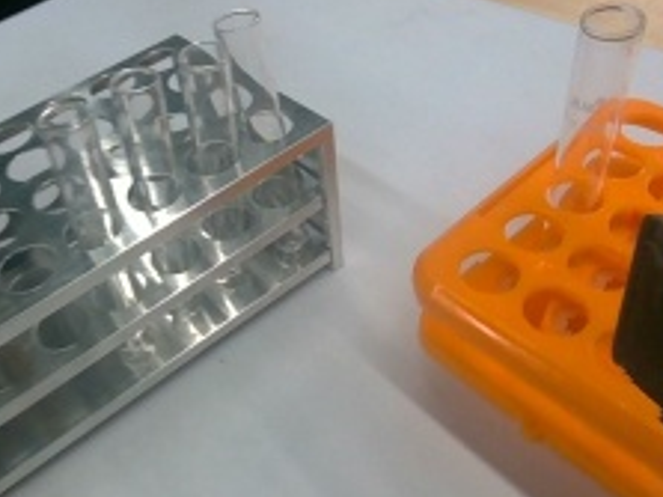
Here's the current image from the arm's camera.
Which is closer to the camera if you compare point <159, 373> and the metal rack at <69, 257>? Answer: metal rack at <69, 257>
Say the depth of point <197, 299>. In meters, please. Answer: 0.237
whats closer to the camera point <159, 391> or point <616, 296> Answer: point <616, 296>
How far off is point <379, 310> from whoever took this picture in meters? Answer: 0.258
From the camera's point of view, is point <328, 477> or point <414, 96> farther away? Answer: point <414, 96>
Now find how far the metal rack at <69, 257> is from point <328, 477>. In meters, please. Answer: 0.109
